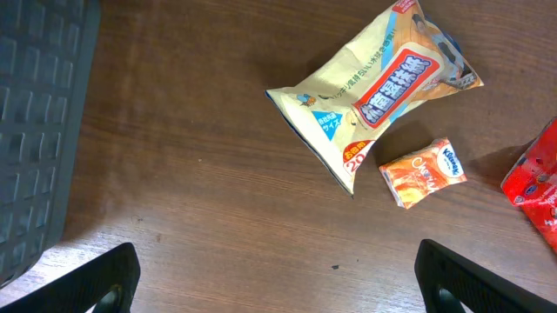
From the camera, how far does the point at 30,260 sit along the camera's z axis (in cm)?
28.8

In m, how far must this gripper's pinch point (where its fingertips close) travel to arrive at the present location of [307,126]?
0.188

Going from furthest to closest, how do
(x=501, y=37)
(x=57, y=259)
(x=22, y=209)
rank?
(x=57, y=259) > (x=501, y=37) > (x=22, y=209)

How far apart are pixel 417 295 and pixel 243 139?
0.281m

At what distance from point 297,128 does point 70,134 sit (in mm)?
251

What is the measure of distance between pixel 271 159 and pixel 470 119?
0.236 meters

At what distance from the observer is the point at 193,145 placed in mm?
334

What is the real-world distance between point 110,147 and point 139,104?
0.204 ft

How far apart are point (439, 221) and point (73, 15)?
448 millimetres

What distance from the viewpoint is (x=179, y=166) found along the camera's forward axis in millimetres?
336

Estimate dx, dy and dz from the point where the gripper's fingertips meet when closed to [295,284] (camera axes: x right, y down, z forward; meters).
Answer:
(0.020, 0.120, 0.246)

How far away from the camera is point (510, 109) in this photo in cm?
32.4

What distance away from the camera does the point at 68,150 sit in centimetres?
31.3

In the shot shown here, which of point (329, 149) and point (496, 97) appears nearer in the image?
point (329, 149)

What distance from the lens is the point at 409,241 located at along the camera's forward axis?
13.21 inches

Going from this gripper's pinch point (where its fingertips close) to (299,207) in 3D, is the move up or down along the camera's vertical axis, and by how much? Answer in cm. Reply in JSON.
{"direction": "down", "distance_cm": 2.5}

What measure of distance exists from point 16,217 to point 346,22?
383 millimetres

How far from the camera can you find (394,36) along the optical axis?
28.8cm

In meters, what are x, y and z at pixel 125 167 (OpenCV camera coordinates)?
(-0.184, 0.012, 0.337)

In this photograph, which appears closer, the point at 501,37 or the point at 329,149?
the point at 329,149

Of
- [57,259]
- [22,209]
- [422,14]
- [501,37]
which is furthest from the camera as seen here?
[57,259]

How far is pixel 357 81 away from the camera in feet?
0.981

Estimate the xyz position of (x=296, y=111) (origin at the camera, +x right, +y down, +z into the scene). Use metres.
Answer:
(0.016, -0.044, 0.270)

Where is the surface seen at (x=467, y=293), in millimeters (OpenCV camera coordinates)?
(48, 34, 70)

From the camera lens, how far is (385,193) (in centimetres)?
33.3

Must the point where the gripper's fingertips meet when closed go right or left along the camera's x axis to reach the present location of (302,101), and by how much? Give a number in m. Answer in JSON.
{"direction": "right", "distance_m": 0.023}

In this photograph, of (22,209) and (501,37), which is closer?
(22,209)
